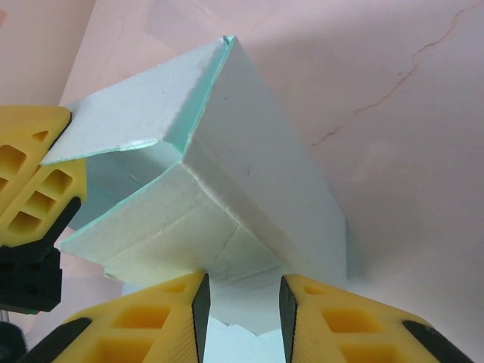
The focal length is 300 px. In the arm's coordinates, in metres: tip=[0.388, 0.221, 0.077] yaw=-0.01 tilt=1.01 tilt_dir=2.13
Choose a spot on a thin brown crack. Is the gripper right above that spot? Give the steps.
Thin brown crack: at (463, 11)
Spot straight below the gripper: (246, 287)
Offset right in the image ≈ 0.073 m
Offset up in the image ≈ 0.114 m
Image right, in the arm's axes = (cos(yaw), sin(yaw)) = (cos(-0.01), sin(-0.01)) = (1.000, -0.010)
Image up, in the arm's axes = (-sin(yaw), cos(yaw)) = (0.010, 1.000)
Move = offset right × image right + offset up × image up = 0.073 × (1.000, -0.010) + 0.114 × (0.010, 1.000) = (0.074, 0.113) m
Goal = tip + move = (0.388, 0.221) + (0.074, 0.113) = (0.462, 0.334) m
Distance to move = √(0.074² + 0.113²) = 0.135 m
Lined up (within 0.02 m)? 0.135 ≥ 0.02, so no
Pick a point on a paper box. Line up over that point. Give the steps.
Paper box: at (204, 181)
Spot straight below the gripper: (246, 287)
Offset right in the image ≈ 0.017 m, ignoring height (the point only appears left of the landing spot because of the viewpoint)
Offset up in the image ≈ 0.023 m
Image right, in the arm's axes = (cos(yaw), sin(yaw)) = (cos(-0.01), sin(-0.01)) = (1.000, -0.010)
Image up, in the arm's axes = (-sin(yaw), cos(yaw)) = (0.010, 1.000)
Move = offset right × image right + offset up × image up = 0.017 × (1.000, -0.010) + 0.023 × (0.010, 1.000) = (0.017, 0.023) m
Goal = tip + move = (0.388, 0.221) + (0.017, 0.023) = (0.405, 0.244) m
Distance to move = √(0.017² + 0.023²) = 0.029 m
Lined up already (within 0.02 m)? 0.029 ≥ 0.02, so no
